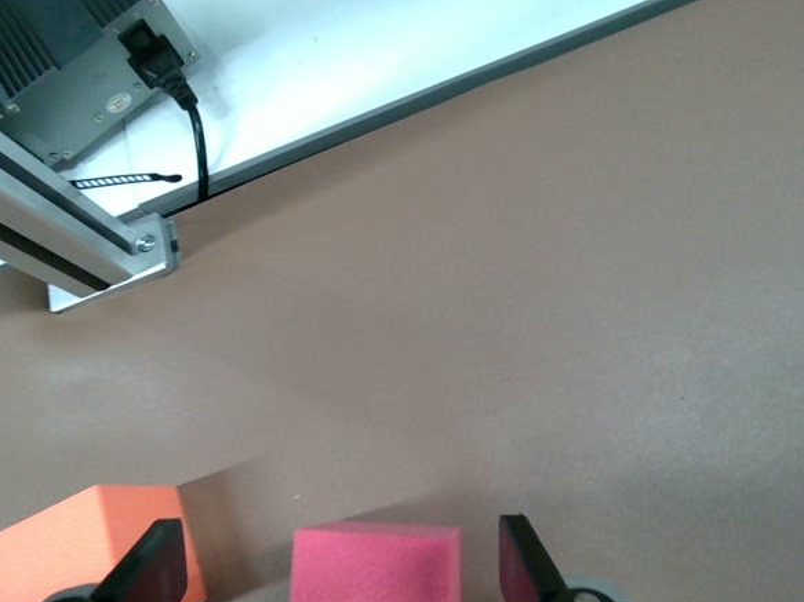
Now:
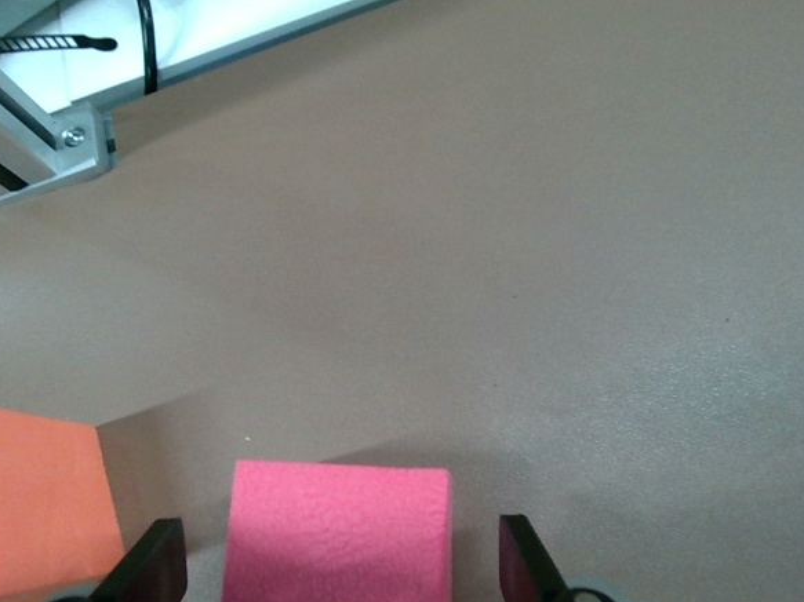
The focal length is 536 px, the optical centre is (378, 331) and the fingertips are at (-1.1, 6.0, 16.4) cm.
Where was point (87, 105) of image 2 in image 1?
[155, 215]
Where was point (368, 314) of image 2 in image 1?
[391, 392]
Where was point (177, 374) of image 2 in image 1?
[238, 443]
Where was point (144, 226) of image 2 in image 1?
[206, 318]
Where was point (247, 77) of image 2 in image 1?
[285, 186]
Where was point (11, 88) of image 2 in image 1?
[91, 207]
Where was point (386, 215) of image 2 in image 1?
[403, 307]
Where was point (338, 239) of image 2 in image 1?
[364, 328]
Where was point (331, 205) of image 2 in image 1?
[357, 299]
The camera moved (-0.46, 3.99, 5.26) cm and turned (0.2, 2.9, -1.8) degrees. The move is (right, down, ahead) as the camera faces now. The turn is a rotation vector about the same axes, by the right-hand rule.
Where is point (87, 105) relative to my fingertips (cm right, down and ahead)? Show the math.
Match in image 1: (155, 215)
Lens distortion: small
Without the rotation = (155, 215) rotated by (-0.2, -2.9, 1.8) degrees = (127, 207)
Parallax in y = 207 - 105 = 102 px
Pixels from centre = 207 - 331 = -124 px
Depth = (focal length · move down - pixels from centre · move ahead) / parallax = (536 · 3.99 - (-124) · 5.26) / 102 = (2138.64 - (-652.24)) / 102 = 2790.88 / 102 = 27.4 cm
Right of the camera ≈ -15.1 cm
Down from the camera ≈ -11.7 cm
Offset = (right, down, depth) - fingertips = (-15.1, -11.7, 27.4) - (-1.1, 6.0, 16.4) = (-14.0, -17.7, 11.0) cm
Would the fingertips close on that exact spot? no
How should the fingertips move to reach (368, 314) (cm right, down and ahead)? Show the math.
Match in image 1: (391, 392)
Lens distortion: small
Without the rotation = (391, 392) rotated by (-0.2, -2.9, 1.8) degrees = (362, 394)
Parallax in y = 394 - 314 = 80 px
Pixels from centre = 394 - 331 = 63 px
Depth = (focal length · move down - pixels from centre · move ahead) / parallax = (536 · 3.99 - 63 · 5.26) / 80 = (2138.64 - 331.38) / 80 = 1807.26 / 80 = 22.6 cm
Right of the camera = (x - centre x) · depth / focal length = (368 - 378) · 22.6 / 536 = -0.4 cm
Down from the camera = (y - centre y) · depth / focal length = (314 - 331) · 22.6 / 536 = -0.7 cm
Offset = (right, down, depth) - fingertips = (-0.4, -0.7, 22.6) - (-1.1, 6.0, 16.4) = (0.7, -6.7, 6.2) cm
Would the fingertips close on that exact spot? no
